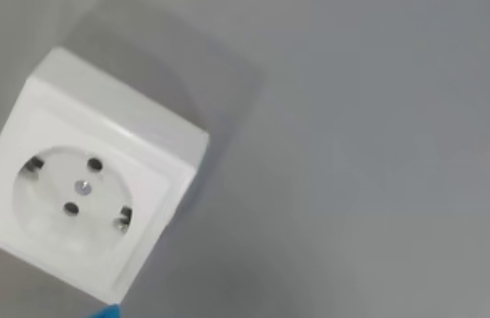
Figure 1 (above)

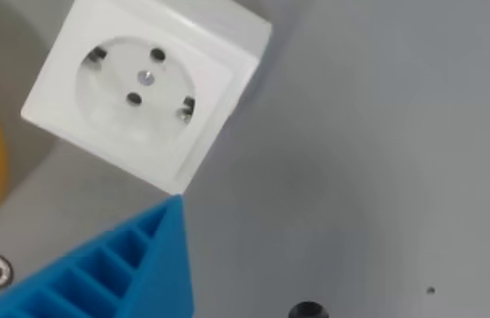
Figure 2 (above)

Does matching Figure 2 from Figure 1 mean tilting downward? Yes
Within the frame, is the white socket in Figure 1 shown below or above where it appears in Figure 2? Below
